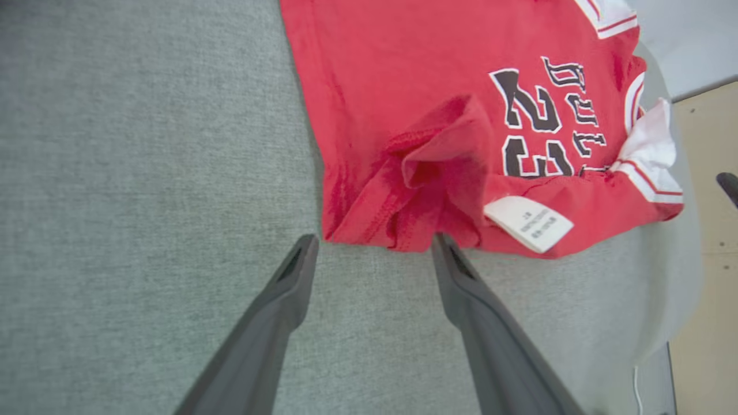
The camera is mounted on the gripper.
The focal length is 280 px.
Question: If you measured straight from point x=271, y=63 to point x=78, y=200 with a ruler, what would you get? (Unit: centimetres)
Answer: Approximately 9.2 centimetres.

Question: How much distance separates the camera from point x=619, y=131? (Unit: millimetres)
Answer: Approximately 270 millimetres.

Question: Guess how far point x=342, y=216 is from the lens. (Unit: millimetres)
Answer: Approximately 133 millimetres.

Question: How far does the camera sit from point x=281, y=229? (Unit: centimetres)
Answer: Approximately 12.4 centimetres.

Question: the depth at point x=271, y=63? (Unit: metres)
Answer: Approximately 0.131 metres.

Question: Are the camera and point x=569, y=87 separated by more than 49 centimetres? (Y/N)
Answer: N.

